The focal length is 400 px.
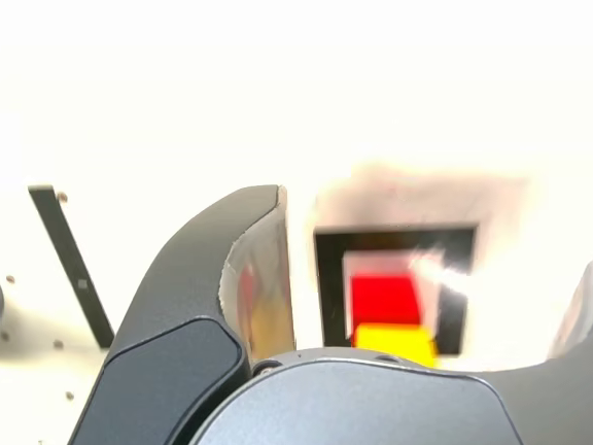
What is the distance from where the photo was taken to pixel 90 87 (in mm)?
228

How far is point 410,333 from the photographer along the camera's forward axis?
22.6 centimetres

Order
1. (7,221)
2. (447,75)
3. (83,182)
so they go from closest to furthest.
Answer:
(447,75) → (83,182) → (7,221)

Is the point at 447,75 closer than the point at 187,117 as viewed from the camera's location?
Yes

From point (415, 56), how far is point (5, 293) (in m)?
0.344

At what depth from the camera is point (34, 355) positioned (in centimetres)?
34.6

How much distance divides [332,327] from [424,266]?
3.15 inches

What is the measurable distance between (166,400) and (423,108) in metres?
0.196

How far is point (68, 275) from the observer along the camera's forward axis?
29.7cm

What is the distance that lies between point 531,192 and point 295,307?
0.163 m

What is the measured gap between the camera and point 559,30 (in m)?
0.191

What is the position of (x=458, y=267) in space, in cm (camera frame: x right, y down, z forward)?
(10.2, 2.8, 25.5)

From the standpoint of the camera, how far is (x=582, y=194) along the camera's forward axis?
0.225 meters

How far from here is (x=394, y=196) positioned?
0.238 m

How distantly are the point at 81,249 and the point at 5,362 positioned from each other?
0.171 m

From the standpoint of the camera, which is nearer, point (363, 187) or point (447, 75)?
point (447, 75)

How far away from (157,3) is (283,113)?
0.085 meters

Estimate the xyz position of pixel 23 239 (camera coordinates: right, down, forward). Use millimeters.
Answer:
(-201, 12, 286)

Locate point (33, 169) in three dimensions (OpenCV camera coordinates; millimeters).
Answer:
(-174, -35, 258)

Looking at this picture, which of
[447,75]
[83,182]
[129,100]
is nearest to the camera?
[447,75]

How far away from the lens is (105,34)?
214 millimetres

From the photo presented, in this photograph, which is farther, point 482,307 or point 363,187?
point 482,307

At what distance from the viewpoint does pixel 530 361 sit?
0.928ft
